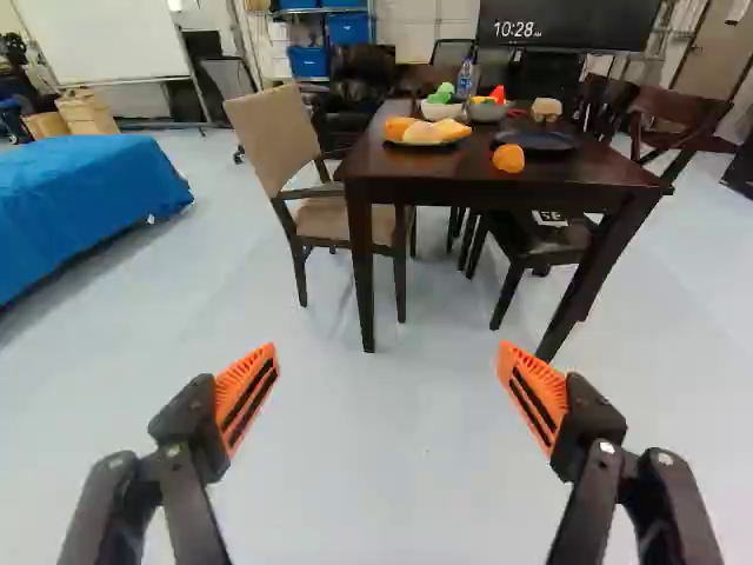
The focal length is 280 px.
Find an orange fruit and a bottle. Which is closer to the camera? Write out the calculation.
Orange fruit: at (508, 157), depth ~ 66.5 cm
Bottle: at (464, 80), depth ~ 104.3 cm
Depths: 66.5 < 104.3
Closer to the camera: orange fruit
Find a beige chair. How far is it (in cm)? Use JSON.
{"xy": [273, 139], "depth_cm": 90.7}
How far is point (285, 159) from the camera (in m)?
0.975
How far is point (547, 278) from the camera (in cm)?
151.4
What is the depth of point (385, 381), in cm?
105.9
